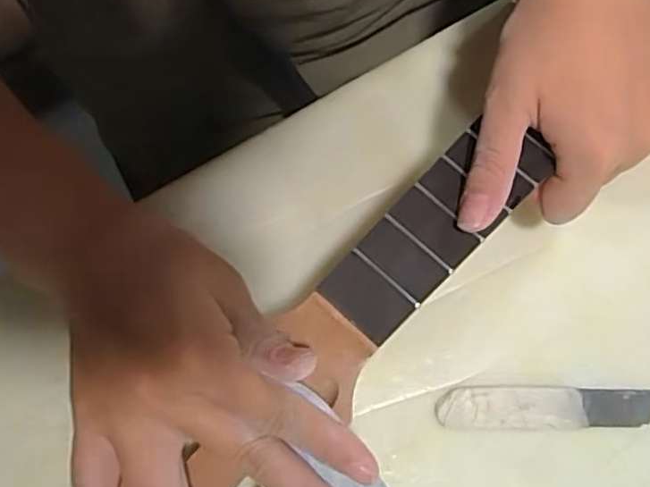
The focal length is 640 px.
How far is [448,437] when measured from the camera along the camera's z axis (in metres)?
0.29

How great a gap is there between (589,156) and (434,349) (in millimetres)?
114

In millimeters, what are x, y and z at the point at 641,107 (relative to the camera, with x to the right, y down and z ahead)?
(127, -55, 253)

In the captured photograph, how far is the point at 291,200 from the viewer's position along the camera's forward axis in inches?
13.50

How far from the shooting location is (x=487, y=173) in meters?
0.25

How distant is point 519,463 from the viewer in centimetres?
28.2

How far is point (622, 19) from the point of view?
0.827 ft

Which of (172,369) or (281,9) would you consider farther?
(281,9)

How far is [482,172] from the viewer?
0.26 meters

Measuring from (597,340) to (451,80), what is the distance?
0.538ft

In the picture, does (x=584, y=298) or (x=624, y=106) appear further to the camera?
(x=584, y=298)

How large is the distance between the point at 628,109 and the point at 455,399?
0.15m

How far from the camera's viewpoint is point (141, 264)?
0.810ft

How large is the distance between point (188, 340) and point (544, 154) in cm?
16.5

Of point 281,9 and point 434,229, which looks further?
point 281,9

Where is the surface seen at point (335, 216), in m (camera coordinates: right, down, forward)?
(0.006, -0.014, 0.336)

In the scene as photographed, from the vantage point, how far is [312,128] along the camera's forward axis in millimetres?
361

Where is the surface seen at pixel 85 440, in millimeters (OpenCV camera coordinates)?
(-92, 76, 253)

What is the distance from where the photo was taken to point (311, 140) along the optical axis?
0.36 m

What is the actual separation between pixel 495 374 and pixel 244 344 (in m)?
0.13

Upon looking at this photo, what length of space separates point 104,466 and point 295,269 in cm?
12.7

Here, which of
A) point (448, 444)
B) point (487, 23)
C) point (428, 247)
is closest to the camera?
point (428, 247)

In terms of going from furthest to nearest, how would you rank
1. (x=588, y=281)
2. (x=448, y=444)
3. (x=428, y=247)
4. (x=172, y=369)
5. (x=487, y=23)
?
(x=487, y=23) → (x=588, y=281) → (x=448, y=444) → (x=428, y=247) → (x=172, y=369)
